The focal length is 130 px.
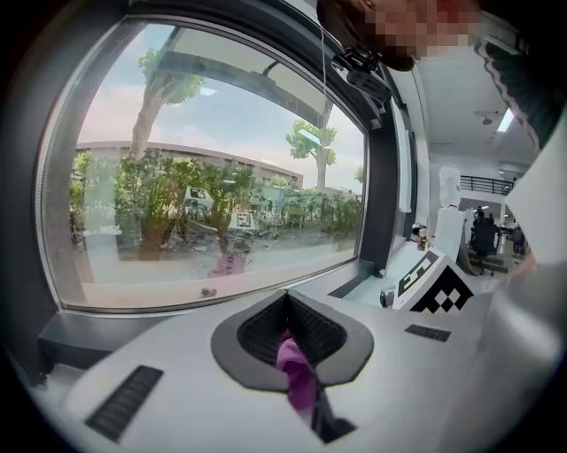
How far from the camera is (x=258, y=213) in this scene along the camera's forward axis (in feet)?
0.85

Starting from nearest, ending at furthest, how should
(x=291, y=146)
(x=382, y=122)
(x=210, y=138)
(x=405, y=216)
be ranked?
(x=210, y=138) < (x=291, y=146) < (x=382, y=122) < (x=405, y=216)

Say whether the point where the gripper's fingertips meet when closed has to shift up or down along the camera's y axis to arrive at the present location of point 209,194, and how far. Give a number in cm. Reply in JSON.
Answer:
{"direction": "up", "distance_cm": 10.6}

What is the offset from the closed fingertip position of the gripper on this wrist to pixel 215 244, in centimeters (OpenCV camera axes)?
(-12.9, -2.1, 10.8)

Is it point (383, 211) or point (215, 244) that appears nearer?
point (215, 244)

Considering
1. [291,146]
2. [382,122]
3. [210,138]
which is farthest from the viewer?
[382,122]

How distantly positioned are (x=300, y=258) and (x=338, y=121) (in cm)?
46.4

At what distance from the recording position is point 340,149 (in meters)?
0.39

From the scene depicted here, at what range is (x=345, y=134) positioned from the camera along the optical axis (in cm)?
39.5

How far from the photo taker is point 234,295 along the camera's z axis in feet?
0.79

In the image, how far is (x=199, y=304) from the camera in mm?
190

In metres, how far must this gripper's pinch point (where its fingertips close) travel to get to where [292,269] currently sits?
0.23

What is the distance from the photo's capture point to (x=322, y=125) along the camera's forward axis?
0.33m

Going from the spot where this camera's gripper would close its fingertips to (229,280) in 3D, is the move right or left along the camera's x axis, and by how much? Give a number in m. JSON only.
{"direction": "left", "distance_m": 0.115}

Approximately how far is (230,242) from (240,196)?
0.09 metres

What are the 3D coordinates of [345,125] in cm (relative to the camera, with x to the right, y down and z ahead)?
(22.0, -36.7, 39.3)

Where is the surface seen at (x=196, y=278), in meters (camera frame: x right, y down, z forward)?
(-0.155, 0.091, 0.201)

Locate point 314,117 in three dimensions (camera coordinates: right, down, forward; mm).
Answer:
(80, -302, 306)

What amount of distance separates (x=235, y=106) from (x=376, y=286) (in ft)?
2.07

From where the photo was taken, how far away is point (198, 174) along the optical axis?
0.612ft

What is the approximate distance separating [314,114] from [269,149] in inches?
7.95

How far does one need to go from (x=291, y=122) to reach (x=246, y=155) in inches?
5.78

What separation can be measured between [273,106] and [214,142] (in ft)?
0.52

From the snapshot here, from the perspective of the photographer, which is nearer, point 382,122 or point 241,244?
point 241,244

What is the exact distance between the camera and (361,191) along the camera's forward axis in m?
0.50

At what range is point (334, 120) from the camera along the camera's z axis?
0.36 m

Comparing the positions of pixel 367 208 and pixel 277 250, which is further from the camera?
pixel 367 208
